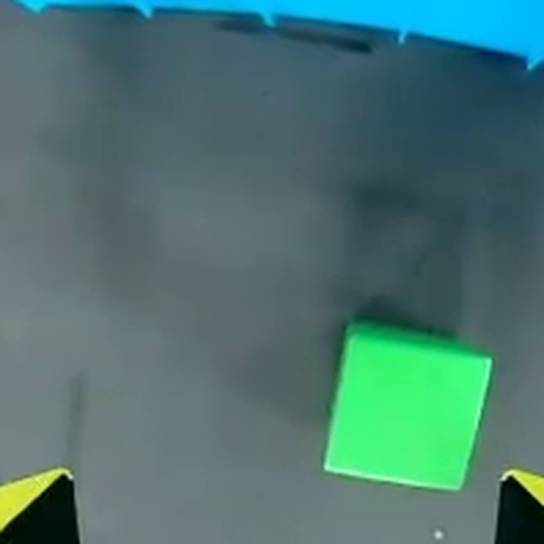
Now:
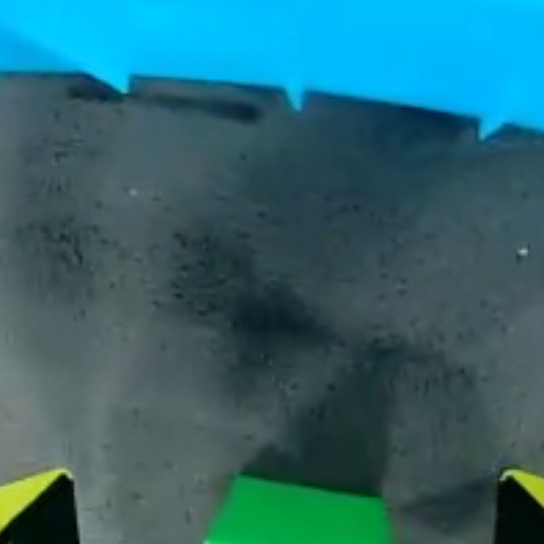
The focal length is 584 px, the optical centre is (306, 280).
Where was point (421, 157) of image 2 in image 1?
[486, 86]
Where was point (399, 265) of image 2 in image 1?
[473, 160]
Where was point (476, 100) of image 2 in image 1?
[524, 40]
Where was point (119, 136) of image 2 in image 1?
[260, 60]
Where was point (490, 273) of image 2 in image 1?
[537, 169]
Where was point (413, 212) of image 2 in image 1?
[481, 124]
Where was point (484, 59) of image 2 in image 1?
[542, 1]
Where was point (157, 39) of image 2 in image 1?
out of view
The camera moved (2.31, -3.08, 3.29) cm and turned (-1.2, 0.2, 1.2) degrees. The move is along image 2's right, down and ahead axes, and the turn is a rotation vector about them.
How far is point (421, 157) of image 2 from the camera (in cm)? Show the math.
Match in image 1: (486, 86)
Lens distortion: too large to triangulate
Estimated depth ≈ 10.4 cm
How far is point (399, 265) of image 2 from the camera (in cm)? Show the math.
Match in image 1: (473, 160)
Lens distortion: too large to triangulate
Estimated depth ≈ 10.5 cm
